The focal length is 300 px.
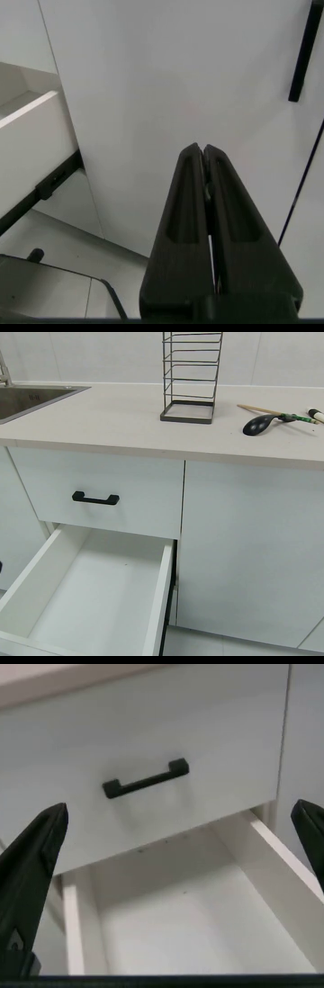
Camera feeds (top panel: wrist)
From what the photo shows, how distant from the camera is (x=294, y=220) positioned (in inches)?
16.28

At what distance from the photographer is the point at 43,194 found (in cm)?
53.9

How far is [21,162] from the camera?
48.7 centimetres

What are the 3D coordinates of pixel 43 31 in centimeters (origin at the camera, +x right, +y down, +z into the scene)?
(-17.3, -19.2, 43.5)

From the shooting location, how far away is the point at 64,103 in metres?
0.533

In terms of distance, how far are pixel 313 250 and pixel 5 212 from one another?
1.618 ft

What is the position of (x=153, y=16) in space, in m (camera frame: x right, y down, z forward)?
(-0.010, -0.168, 0.337)

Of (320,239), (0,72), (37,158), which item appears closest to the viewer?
(320,239)

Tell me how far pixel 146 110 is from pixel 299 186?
240mm

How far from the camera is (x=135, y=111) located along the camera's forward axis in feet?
1.441

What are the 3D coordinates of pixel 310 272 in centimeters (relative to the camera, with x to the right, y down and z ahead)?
(24.6, 18.4, 46.2)

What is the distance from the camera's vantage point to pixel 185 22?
0.322 meters

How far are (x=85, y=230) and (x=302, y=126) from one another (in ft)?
1.988

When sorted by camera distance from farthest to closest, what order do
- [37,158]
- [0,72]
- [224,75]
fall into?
[0,72], [37,158], [224,75]

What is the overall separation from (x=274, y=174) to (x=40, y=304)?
455 millimetres

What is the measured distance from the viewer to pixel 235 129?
0.373 metres

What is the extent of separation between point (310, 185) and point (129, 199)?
1.121ft

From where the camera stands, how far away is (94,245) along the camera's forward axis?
77.8 cm

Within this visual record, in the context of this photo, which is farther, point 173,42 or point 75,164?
point 75,164

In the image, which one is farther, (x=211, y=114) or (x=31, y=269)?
(x=31, y=269)

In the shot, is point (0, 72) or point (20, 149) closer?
point (20, 149)

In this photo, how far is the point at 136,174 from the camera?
1.722 ft

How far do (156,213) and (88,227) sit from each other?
24.9 centimetres
